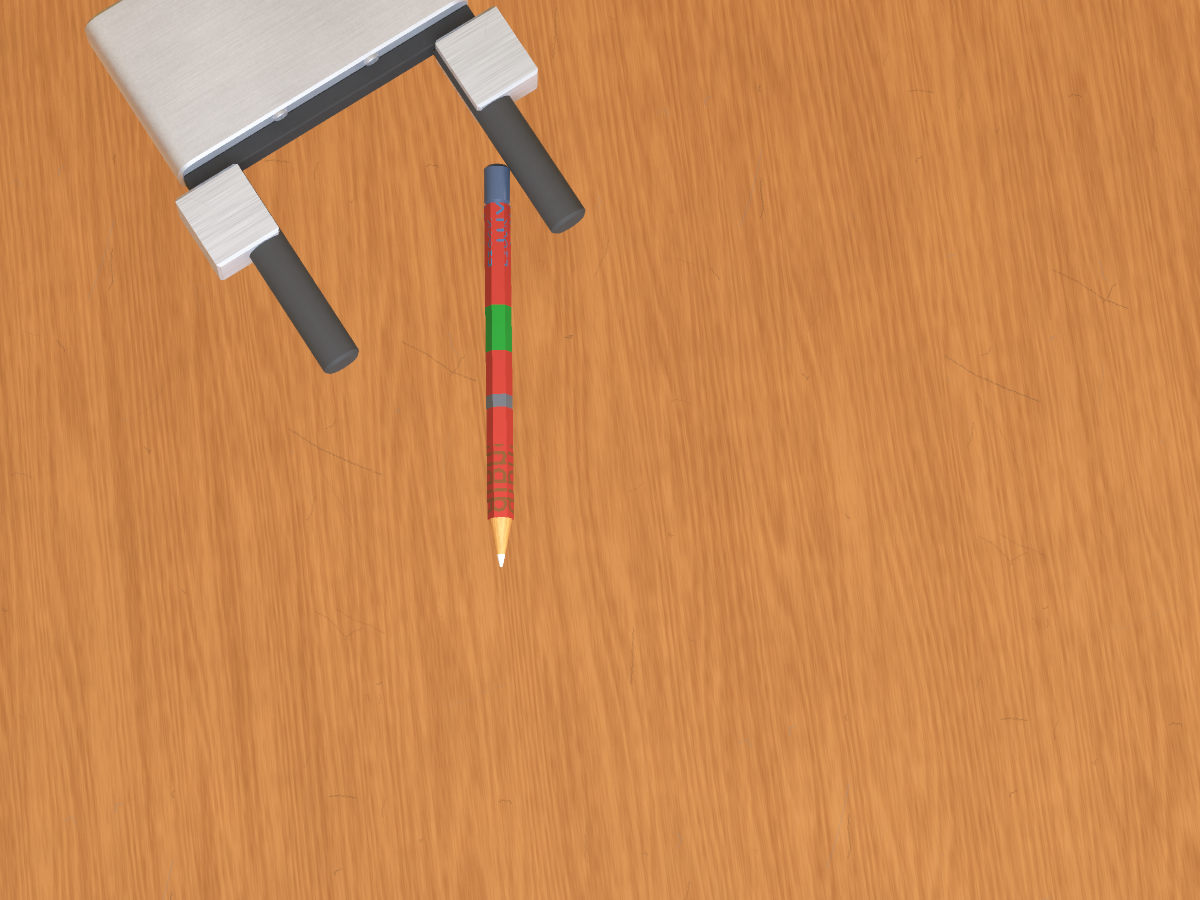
Operator: I'd like the distance from the camera to the pencil at (x=498, y=354). [metres]
Robot: 1.33 metres
Operator: I want to know how far the point at (x=228, y=115) is from the pencil at (x=498, y=354). [metres]
Robot: 0.11 metres
Operator: Camera-to-point at (x=466, y=58) range (metres)?
Robot: 1.34 metres
Operator: The point at (x=292, y=73) to the point at (x=298, y=47), how far (metres)?
Robot: 0.01 metres
Operator: How far are the point at (x=506, y=433) and the point at (x=385, y=47) from each other (metres)?
Robot: 0.13 metres
